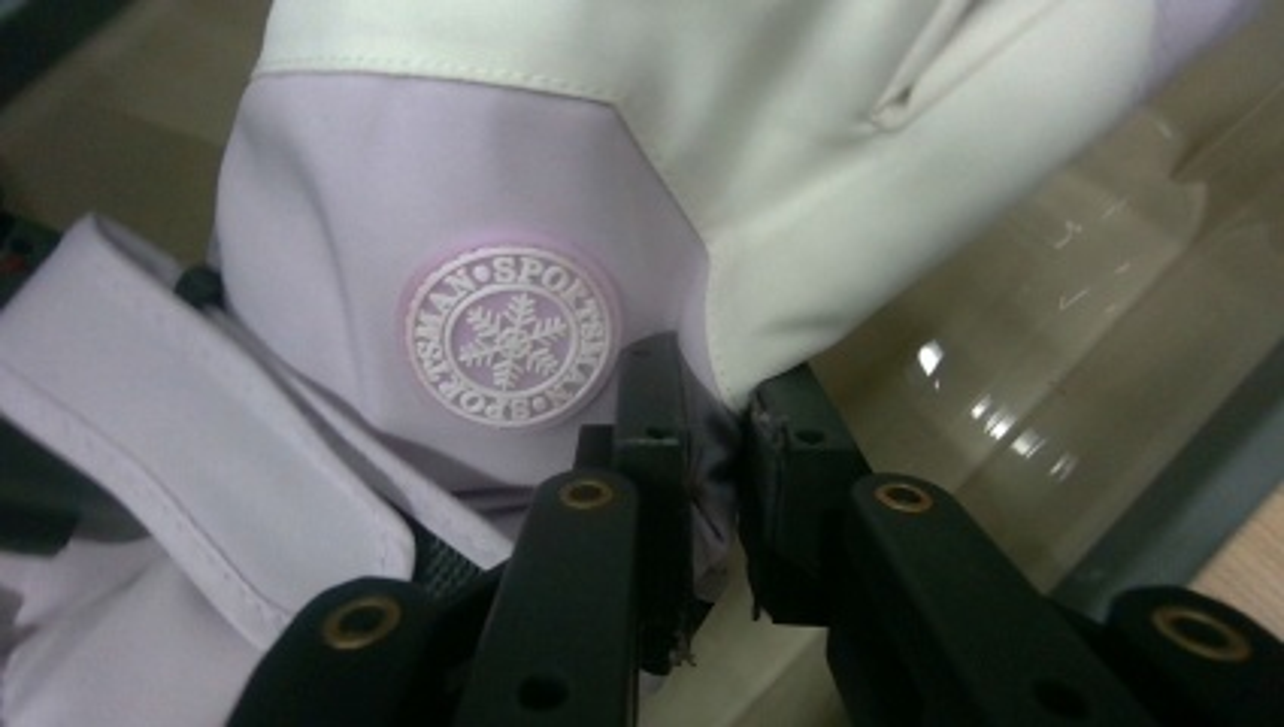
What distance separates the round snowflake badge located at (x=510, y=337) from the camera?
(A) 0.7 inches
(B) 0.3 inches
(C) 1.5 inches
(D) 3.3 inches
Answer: (D)
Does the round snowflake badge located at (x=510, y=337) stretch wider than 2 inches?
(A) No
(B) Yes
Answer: (A)
